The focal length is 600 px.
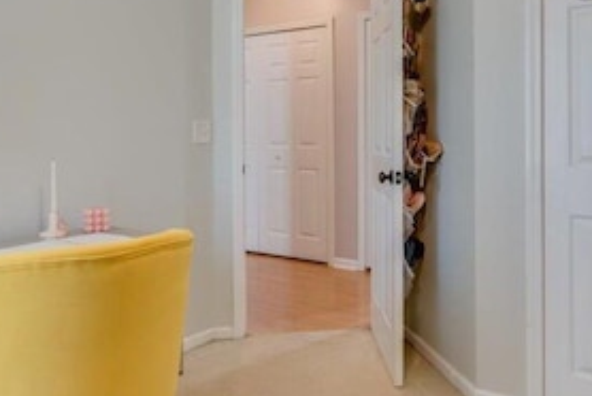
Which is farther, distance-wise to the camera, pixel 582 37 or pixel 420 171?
pixel 420 171

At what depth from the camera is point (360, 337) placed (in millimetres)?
3384

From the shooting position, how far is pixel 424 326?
313 cm

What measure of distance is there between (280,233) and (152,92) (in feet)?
9.08

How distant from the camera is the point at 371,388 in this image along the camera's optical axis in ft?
8.95

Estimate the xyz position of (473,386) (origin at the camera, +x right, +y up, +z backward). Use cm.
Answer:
(72, -75, -259)

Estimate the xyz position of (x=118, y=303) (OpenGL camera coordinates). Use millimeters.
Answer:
(-370, -211, -1260)

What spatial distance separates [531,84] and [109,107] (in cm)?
176

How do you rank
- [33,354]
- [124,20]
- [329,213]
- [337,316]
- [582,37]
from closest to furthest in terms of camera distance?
1. [33,354]
2. [582,37]
3. [124,20]
4. [337,316]
5. [329,213]

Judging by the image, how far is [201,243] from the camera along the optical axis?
3.18m

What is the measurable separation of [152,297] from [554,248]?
5.39 feet

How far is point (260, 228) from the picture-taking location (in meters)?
5.53

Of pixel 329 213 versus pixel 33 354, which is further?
pixel 329 213

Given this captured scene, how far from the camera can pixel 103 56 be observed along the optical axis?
2548mm

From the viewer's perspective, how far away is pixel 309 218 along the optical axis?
5206mm

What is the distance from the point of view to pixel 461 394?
2.68m

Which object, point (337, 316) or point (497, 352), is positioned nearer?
point (497, 352)

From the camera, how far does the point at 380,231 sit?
307cm

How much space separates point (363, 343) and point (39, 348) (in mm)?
2290

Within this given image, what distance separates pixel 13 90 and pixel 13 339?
4.42 feet

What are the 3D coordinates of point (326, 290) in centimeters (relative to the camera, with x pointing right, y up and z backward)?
(21, -63, -438)

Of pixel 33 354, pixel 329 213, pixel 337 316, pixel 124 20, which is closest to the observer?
pixel 33 354

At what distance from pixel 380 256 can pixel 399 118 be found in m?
0.80
